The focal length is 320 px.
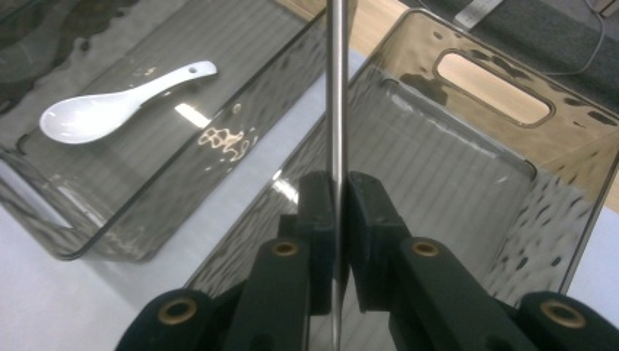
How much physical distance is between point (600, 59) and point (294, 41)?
54.44 inches

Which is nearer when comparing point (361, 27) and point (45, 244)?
point (45, 244)

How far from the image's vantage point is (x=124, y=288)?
0.22 m

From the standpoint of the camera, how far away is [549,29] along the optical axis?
1.11 meters

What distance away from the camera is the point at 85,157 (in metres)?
0.25

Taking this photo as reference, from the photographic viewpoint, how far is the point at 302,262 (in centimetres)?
6.5

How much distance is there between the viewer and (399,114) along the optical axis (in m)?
0.27

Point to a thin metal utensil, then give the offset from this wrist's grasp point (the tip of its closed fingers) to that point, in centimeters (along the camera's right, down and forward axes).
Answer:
(336,88), offset (-0.1, -3.3, -2.1)

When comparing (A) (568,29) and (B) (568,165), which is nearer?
(B) (568,165)

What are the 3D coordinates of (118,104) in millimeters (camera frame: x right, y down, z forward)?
(-149, -57, 248)

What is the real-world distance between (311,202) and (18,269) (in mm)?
256

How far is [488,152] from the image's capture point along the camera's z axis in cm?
26.0

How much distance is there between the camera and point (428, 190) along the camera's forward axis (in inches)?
9.80

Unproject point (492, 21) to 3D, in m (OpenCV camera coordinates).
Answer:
(0.652, -0.549, 1.112)

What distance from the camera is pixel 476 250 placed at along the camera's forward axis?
0.771 feet

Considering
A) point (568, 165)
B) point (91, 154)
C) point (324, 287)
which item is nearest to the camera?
point (324, 287)

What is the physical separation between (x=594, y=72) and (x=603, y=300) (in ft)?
3.99

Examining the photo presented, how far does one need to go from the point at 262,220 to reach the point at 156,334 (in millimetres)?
146
